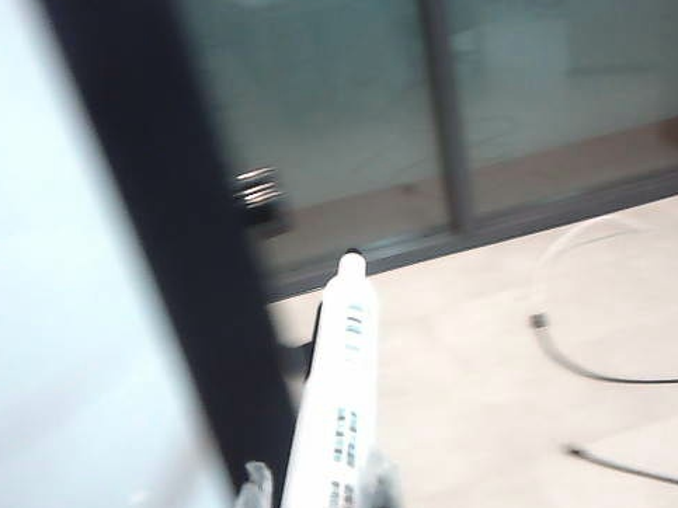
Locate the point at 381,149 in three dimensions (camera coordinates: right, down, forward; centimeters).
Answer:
(13.1, -32.6, 197.9)

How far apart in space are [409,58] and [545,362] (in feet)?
3.156

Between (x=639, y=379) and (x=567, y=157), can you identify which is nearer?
(x=639, y=379)

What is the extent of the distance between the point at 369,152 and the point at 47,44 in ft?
6.031

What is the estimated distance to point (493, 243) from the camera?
2152 millimetres

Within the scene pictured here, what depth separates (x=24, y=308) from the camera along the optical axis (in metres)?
0.190

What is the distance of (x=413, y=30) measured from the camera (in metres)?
1.846

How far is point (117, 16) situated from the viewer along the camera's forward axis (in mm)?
149

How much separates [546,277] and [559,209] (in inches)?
15.06

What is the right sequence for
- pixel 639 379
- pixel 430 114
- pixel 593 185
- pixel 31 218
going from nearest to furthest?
pixel 31 218 → pixel 639 379 → pixel 430 114 → pixel 593 185

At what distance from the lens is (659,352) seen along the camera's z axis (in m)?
1.474

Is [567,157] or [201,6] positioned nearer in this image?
[201,6]

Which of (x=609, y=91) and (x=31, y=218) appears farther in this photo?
(x=609, y=91)

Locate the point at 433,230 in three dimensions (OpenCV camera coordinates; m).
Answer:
(0.317, -0.078, 2.135)

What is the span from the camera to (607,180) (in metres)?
2.181

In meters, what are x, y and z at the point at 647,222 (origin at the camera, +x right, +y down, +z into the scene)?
(1.044, -0.107, 2.109)

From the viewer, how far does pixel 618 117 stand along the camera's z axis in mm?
2092

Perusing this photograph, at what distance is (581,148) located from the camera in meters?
2.109

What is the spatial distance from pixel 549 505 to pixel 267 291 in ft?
3.687

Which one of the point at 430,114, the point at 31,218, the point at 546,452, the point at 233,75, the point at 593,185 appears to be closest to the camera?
the point at 31,218

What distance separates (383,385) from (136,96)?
1.452 m

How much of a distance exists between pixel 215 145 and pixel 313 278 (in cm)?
189.9

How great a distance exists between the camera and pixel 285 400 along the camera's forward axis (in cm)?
20.5
